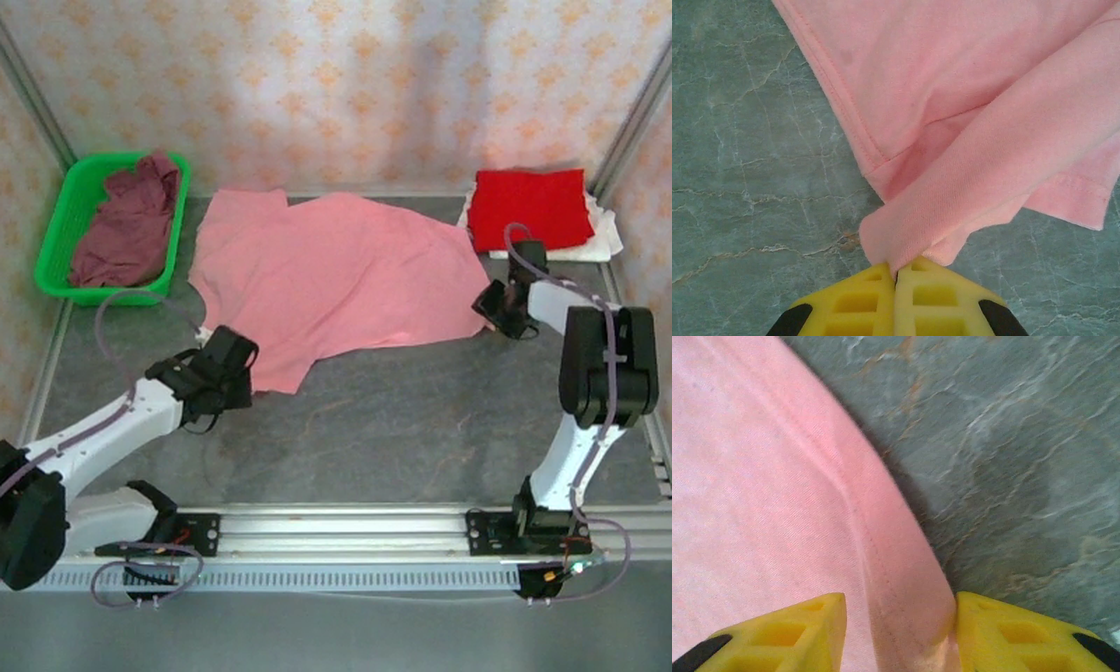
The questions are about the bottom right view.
The off-center distance of the stitched hem at x=903, y=588 from the gripper centerline is 1 mm to the right.
